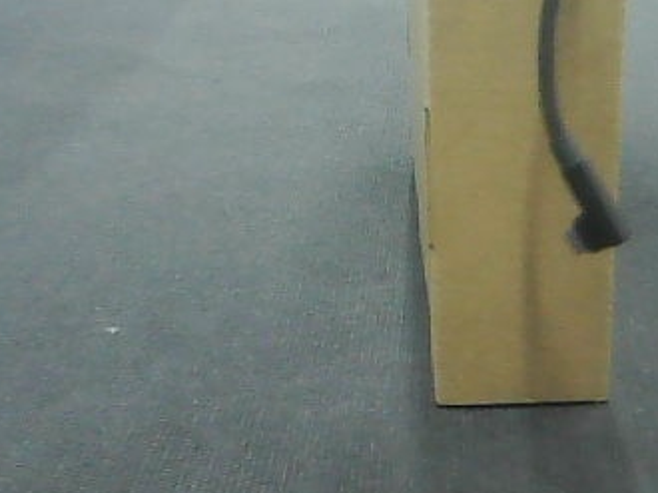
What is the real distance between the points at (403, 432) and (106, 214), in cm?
23.2
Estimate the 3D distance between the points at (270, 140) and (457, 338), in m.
0.296
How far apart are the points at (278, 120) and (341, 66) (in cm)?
12.1
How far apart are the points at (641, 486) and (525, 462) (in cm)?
3.4
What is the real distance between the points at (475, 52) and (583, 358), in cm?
10.0
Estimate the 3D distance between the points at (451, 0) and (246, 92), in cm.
41.0
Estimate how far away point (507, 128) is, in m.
0.272
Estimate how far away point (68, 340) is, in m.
0.363
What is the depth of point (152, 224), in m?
0.458
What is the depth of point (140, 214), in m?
0.467
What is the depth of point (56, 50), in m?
0.754
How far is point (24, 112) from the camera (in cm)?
62.3
